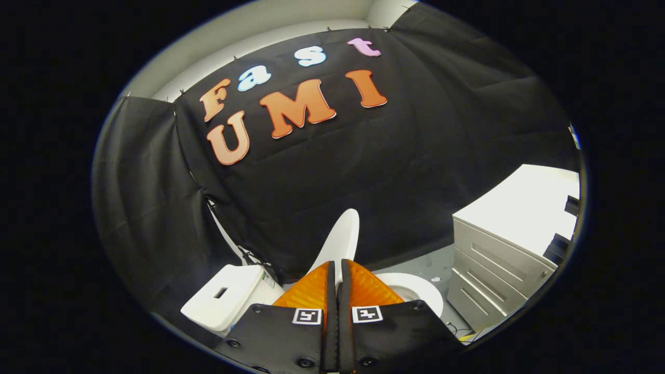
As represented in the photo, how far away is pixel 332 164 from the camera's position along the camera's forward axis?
975 millimetres

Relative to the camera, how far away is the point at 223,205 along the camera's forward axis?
3.666 feet

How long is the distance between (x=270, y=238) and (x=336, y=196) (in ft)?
2.117

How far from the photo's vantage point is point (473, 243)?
355mm

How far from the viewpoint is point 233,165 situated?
998 mm

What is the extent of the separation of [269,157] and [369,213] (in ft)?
2.463

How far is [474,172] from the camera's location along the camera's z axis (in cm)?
95.6

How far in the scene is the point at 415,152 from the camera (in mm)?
942

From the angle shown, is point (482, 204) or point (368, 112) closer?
point (482, 204)

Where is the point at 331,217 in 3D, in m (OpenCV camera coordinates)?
(-0.042, 0.174, 1.089)

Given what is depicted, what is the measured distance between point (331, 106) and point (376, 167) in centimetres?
48.8

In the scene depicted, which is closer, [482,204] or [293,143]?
[482,204]

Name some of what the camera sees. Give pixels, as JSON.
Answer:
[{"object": "grey drawer cabinet", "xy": [494, 265]}, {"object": "white toilet lid", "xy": [343, 236]}, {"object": "white tank", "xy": [229, 296]}]

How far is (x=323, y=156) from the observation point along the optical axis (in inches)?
37.86

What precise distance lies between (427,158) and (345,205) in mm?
632

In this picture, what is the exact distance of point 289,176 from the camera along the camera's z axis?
100.6 centimetres

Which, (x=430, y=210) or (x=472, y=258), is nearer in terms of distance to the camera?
(x=472, y=258)

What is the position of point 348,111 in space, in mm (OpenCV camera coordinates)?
(61, -546, 875)
